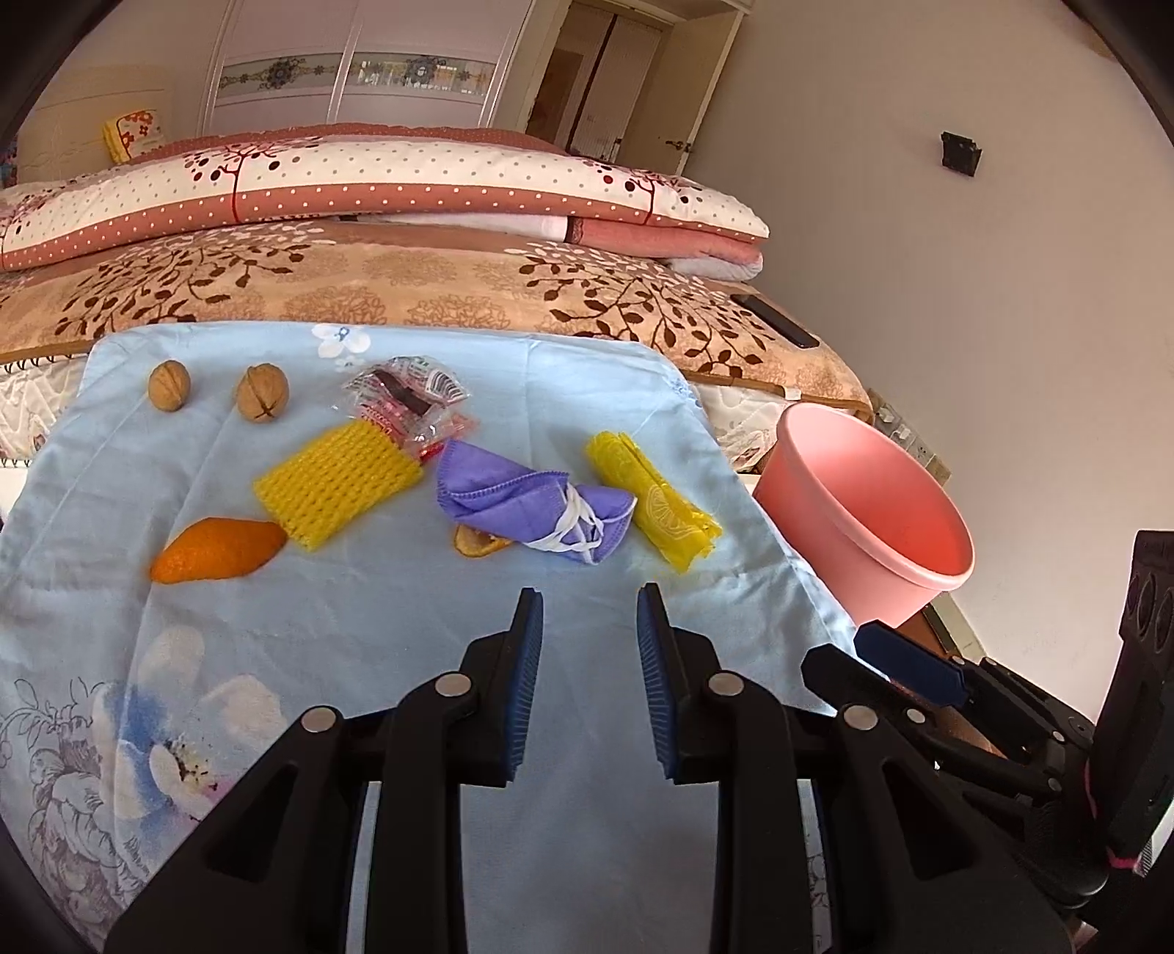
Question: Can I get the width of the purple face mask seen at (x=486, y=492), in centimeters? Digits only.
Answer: 3.4

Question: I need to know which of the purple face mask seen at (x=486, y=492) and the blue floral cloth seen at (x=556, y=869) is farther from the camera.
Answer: purple face mask

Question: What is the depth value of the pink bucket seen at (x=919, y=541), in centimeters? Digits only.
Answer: 37.0

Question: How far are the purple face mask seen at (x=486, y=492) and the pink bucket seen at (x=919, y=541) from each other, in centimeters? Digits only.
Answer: 42.5

